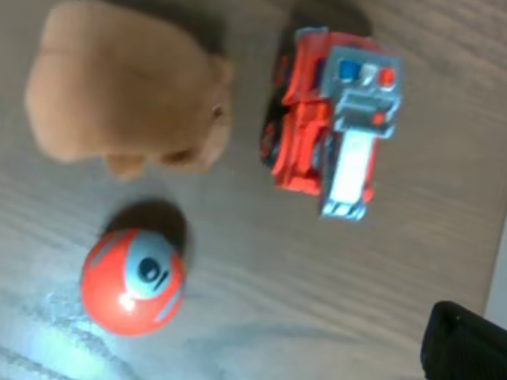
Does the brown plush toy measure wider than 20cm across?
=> No.
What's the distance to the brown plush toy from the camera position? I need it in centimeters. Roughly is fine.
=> 22
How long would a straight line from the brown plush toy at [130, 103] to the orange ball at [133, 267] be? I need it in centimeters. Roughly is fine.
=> 9
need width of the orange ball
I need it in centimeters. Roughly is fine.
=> 5
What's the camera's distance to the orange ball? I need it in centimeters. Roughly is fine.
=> 25
